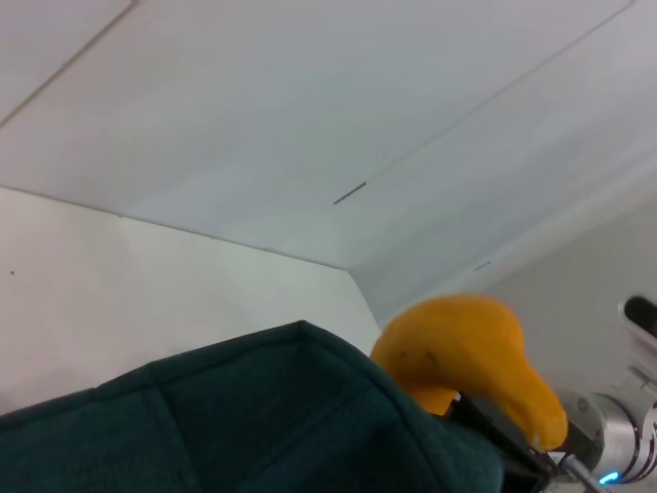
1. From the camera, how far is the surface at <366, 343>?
85 cm.
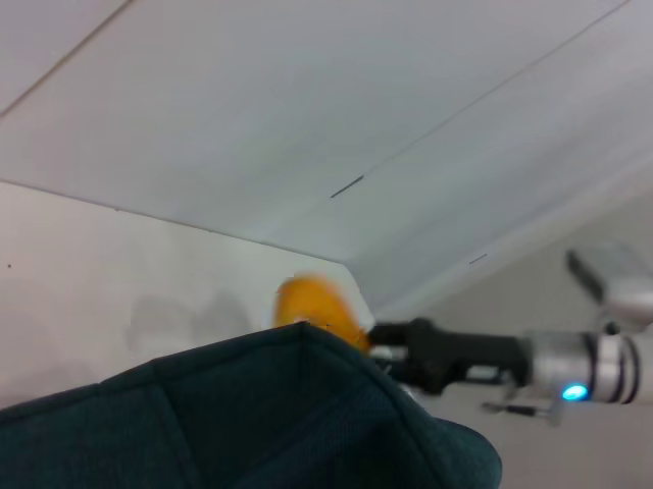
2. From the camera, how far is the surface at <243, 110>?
46 cm.
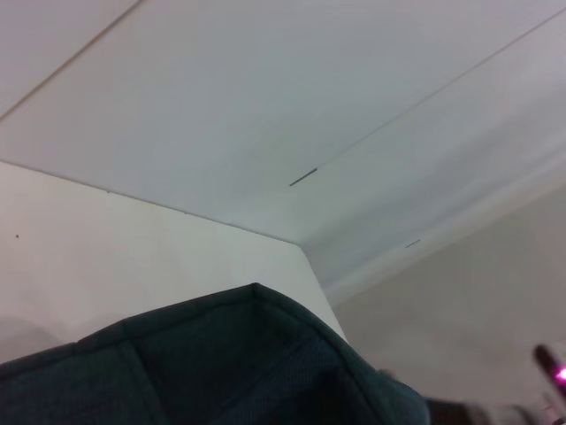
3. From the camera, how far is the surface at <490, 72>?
61 cm.
